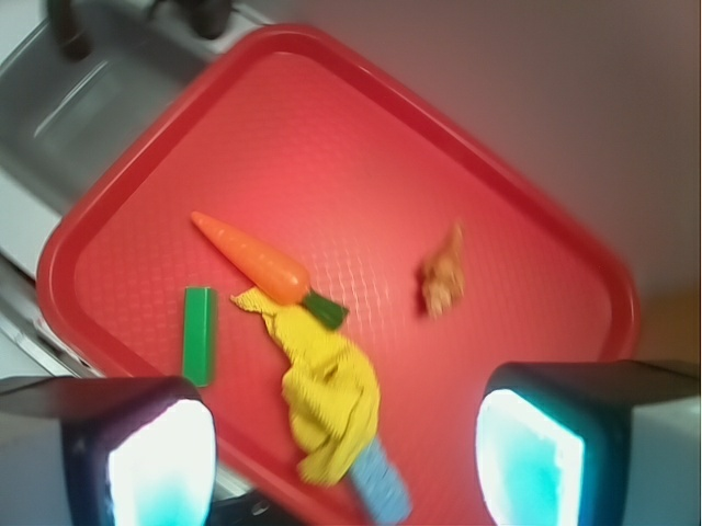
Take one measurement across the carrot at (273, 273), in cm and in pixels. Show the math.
Actual span ~ 12.5 cm
Opposite edges: (198, 228), (344, 316)
Span in pixels = sqrt((344 - 198)**2 + (316 - 228)**2) = 170 px
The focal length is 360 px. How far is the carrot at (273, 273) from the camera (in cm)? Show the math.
Depth = focal length * actual span / span in pixels = 360 * 12.5 / 170 = 26.5 cm
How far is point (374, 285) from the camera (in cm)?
28.4
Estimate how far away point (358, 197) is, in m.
0.295
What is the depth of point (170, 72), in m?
0.290
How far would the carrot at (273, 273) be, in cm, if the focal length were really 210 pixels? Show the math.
Depth = focal length * actual span / span in pixels = 210 * 12.5 / 170 = 15.4 cm
